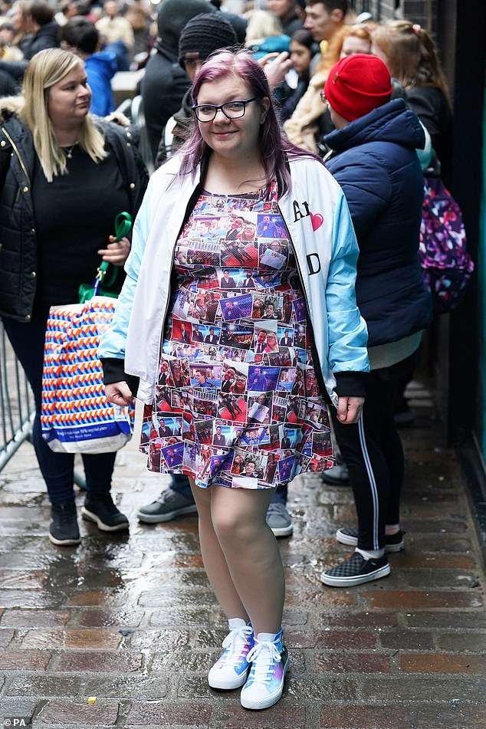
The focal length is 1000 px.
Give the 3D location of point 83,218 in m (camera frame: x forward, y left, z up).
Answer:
(4.27, 0.68, 0.62)

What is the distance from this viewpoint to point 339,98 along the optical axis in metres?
3.93

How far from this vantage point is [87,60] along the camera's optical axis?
7.57 metres

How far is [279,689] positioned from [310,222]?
154cm

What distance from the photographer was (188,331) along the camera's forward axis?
10.3 feet

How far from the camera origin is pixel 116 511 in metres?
4.76

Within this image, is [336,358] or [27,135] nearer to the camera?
[336,358]

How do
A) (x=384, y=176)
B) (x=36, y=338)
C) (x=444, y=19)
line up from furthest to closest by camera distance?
(x=444, y=19), (x=36, y=338), (x=384, y=176)

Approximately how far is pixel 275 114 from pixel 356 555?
1979mm

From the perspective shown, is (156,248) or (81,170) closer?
(156,248)

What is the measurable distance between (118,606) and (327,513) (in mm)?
1273

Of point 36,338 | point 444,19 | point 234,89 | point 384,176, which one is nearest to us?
point 234,89

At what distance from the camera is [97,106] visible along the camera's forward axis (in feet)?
24.5

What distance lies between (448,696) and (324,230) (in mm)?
1600

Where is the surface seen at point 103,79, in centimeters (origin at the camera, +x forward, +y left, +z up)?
(754, 105, 214)

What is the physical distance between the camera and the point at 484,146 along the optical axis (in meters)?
5.23

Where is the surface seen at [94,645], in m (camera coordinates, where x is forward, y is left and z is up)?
(3.75, 0.55, -1.05)

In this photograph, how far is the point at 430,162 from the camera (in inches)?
189

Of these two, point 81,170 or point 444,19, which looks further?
point 444,19

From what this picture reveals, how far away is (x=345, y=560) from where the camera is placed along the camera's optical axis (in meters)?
4.32

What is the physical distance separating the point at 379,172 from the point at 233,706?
1977 mm

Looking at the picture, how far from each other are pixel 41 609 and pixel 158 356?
1.43 metres

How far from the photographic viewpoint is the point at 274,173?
3094 millimetres
